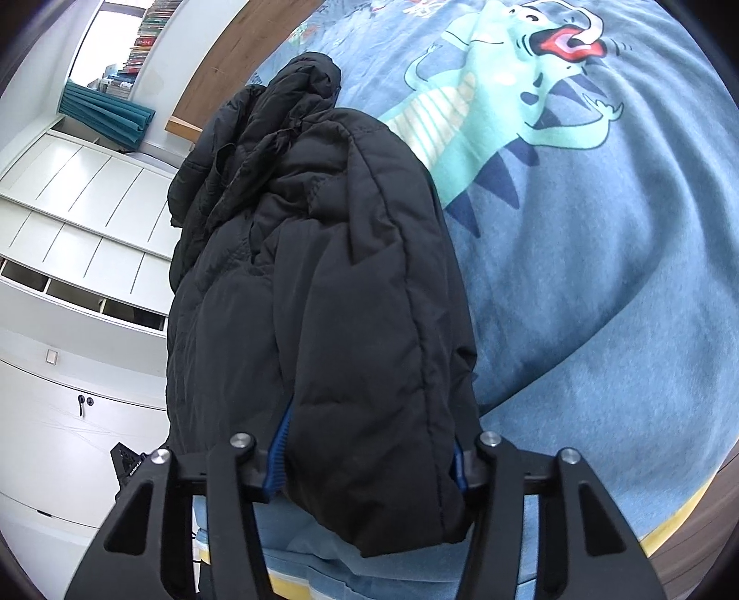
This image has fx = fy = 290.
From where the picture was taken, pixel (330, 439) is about nine centimetres away.
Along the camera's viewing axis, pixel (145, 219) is one hundred thirty-three centimetres out.
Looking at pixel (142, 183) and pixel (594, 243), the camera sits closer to pixel (594, 243).
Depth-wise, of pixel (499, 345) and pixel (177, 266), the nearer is pixel (499, 345).
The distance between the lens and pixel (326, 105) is twenty-nine centimetres.
